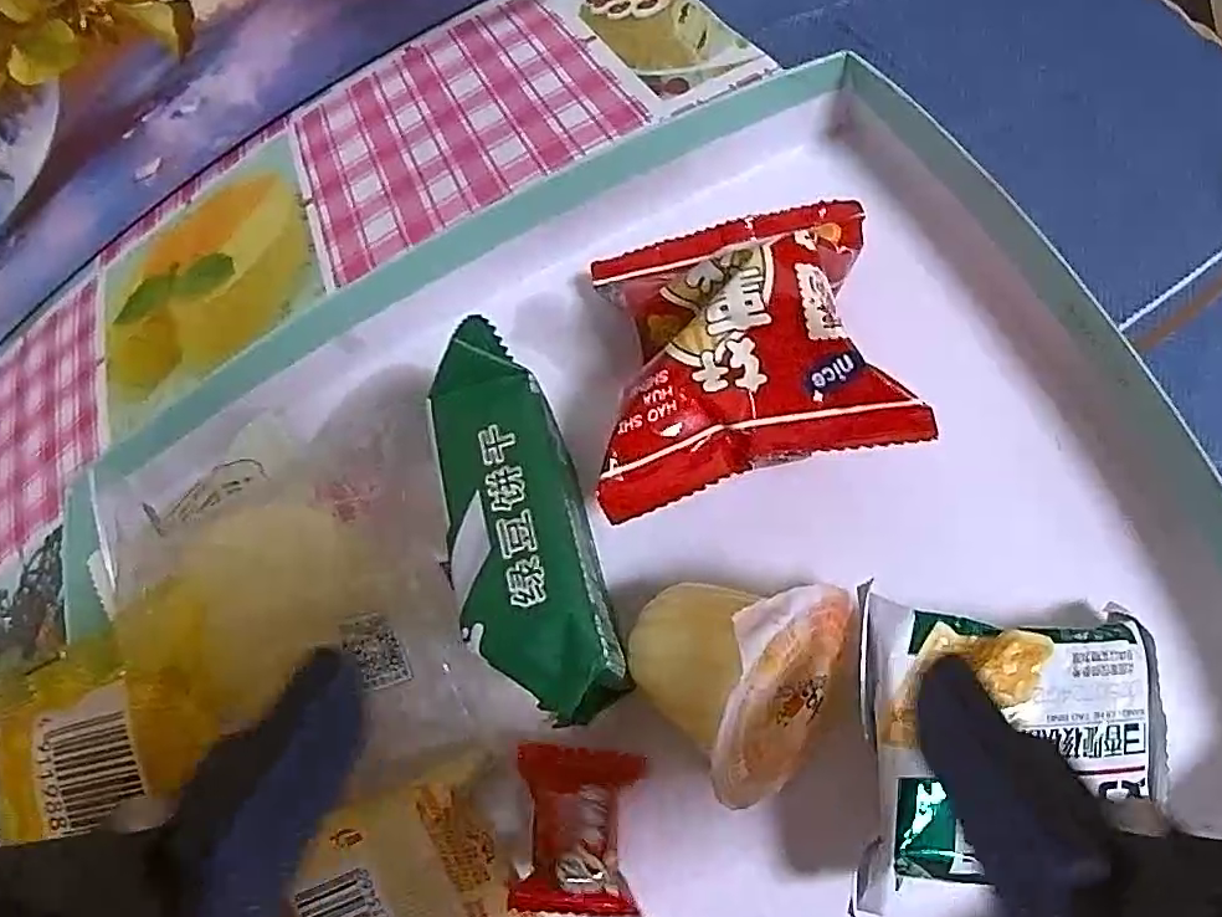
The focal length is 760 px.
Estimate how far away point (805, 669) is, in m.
0.14
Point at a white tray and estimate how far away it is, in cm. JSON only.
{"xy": [1062, 488], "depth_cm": 16.7}
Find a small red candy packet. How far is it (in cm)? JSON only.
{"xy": [571, 785], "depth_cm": 15.4}
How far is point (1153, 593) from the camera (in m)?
0.15
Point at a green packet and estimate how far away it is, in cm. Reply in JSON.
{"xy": [530, 589], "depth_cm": 14.6}
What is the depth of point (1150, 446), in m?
0.15
